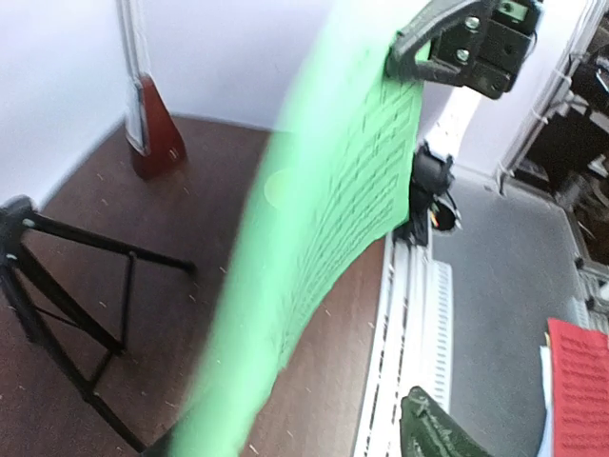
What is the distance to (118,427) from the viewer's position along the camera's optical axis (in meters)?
0.25

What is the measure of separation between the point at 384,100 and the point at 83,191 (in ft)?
2.16

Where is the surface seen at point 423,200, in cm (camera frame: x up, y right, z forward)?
(7.1, 20.7, 57.1)

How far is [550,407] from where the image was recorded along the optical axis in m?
0.39

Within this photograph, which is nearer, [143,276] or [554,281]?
[143,276]

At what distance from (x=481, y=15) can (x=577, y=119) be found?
0.68 meters

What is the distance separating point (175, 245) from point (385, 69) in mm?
470

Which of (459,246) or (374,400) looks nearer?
(374,400)

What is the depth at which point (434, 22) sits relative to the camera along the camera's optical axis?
0.382 ft

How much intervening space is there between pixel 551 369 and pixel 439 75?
55.6cm

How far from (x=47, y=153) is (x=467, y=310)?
90.0cm

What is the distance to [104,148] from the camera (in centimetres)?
63.7

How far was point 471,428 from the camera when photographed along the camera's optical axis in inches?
14.64

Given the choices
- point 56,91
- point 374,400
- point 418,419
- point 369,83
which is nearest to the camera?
point 418,419

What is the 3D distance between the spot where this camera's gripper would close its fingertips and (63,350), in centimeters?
24.5

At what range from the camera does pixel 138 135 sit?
20.79 inches

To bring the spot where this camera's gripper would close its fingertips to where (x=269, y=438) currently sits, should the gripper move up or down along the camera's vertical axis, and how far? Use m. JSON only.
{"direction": "down", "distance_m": 0.201}

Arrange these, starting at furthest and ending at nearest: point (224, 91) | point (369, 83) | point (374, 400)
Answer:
1. point (224, 91)
2. point (374, 400)
3. point (369, 83)

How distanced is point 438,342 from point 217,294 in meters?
0.35

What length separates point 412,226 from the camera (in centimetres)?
57.3

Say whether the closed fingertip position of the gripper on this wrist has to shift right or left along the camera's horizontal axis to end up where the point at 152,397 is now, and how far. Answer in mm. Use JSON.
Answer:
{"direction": "left", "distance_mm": 215}

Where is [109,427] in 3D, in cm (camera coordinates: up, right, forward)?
(-25.1, -27.1, 31.8)

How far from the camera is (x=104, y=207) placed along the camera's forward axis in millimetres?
533

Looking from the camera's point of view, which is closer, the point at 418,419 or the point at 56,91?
the point at 418,419

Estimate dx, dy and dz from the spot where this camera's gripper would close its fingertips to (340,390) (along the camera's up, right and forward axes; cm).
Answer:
(-15.3, 3.6, 30.7)

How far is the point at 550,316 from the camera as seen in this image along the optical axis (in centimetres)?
50.2

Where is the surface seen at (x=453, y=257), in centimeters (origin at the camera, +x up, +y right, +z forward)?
(-3.6, 26.3, 56.2)
